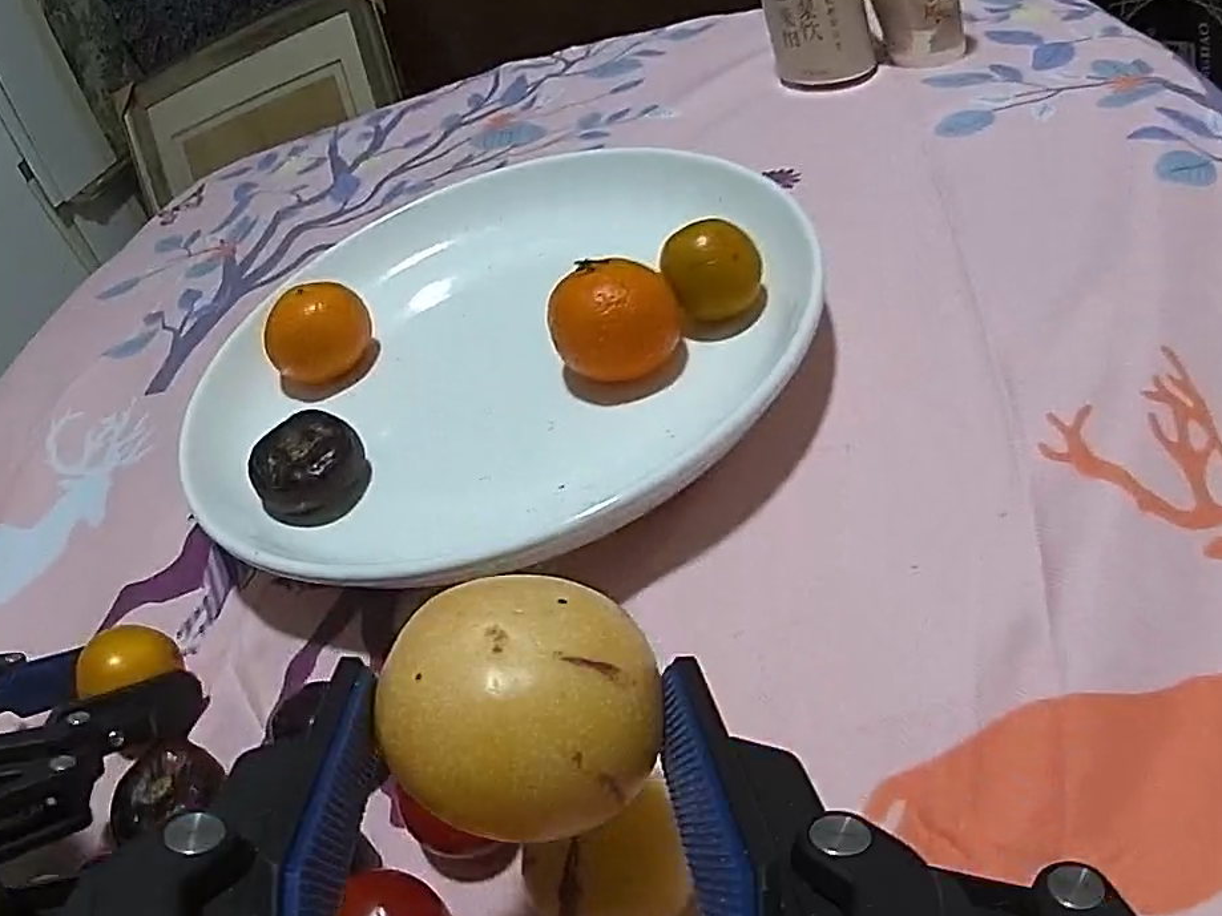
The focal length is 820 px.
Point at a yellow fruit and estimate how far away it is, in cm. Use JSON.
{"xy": [516, 705], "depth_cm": 10.7}
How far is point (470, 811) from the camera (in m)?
0.109
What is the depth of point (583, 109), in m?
0.525
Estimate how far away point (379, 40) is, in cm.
129.4
